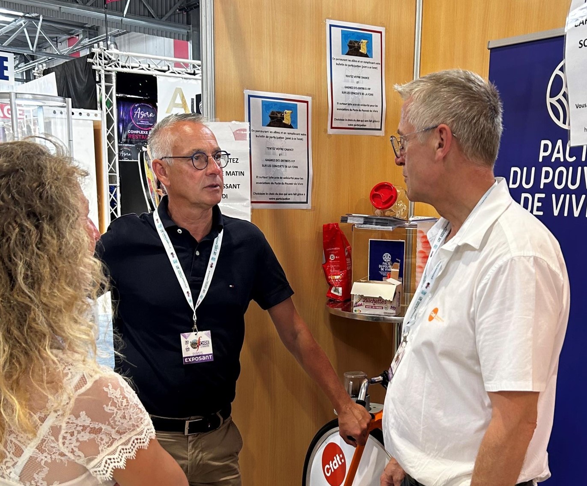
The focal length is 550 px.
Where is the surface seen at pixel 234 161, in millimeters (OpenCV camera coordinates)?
(-243, -338, 2293)

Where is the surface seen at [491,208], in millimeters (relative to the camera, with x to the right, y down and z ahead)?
(477, -82, 1335)

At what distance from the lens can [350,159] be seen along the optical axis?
8.66ft

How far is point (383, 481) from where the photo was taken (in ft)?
5.60

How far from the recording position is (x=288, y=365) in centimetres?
255

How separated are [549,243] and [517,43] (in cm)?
98

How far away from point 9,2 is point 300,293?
11057mm

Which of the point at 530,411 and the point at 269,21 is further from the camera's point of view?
the point at 269,21

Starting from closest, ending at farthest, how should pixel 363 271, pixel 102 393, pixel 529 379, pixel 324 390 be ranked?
pixel 102 393, pixel 529 379, pixel 324 390, pixel 363 271

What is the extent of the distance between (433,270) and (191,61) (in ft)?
16.5

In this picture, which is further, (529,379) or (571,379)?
(571,379)

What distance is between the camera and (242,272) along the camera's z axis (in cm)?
202

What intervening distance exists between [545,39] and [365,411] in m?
1.45

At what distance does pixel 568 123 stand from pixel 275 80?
3.93ft

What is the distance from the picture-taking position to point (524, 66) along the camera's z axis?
1.91m

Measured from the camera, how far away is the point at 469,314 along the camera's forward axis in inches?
50.4

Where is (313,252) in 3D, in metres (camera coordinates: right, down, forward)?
(0.09, 0.05, 2.58)

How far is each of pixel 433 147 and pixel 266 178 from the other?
1.09 m

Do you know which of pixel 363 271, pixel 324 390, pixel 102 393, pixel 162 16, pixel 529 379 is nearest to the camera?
pixel 102 393

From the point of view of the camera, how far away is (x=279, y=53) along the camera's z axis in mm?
2404

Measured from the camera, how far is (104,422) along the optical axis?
3.18 ft

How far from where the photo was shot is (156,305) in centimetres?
189

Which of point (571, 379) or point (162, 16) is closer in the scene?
point (571, 379)
